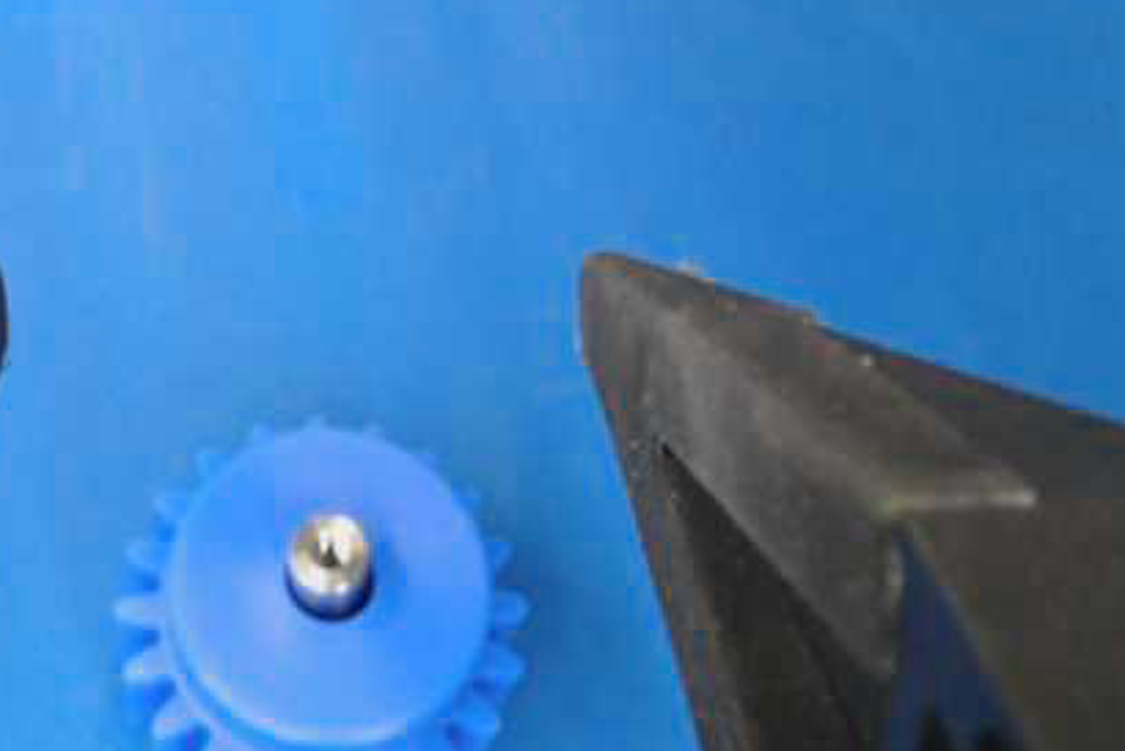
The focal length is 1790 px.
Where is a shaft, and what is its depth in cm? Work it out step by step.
Location: (325, 562)
Edges: (330, 513), (330, 620)
Span in pixels = 620 - 513 = 107 px
Actual span ≈ 1.5 cm
Depth = focal length × actual span / span in pixels = 1790 × 1.5 / 107 = 25.1 cm
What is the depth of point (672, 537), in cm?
13.2
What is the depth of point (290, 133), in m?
0.354
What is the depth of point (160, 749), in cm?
26.9
